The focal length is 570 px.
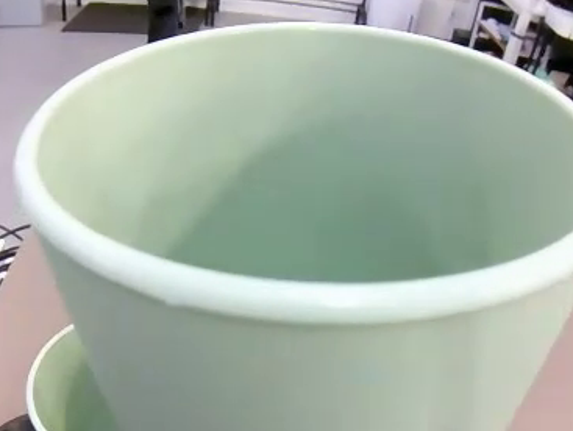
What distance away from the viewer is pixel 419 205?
0.365ft

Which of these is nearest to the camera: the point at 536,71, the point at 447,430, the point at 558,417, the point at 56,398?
the point at 447,430

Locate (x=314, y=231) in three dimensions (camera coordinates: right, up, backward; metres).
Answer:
(0.006, -0.004, -0.123)

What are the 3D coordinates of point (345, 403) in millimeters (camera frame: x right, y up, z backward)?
(6, -20, -56)

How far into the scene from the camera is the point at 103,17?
354.3 centimetres

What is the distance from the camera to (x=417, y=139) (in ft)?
0.351

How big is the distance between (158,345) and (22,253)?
524mm

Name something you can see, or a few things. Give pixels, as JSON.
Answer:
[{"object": "held cup", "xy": [322, 277]}]

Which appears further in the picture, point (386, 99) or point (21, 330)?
point (21, 330)

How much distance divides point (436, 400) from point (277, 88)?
6.9 centimetres

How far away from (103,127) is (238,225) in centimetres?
4.0

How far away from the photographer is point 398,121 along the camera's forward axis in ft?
0.352

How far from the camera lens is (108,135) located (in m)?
0.091

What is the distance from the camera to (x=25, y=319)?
0.453 meters

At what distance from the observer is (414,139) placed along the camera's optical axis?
108 millimetres

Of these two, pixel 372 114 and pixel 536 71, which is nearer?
pixel 372 114

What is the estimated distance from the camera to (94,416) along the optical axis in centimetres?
29.0

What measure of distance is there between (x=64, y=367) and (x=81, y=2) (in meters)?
4.092
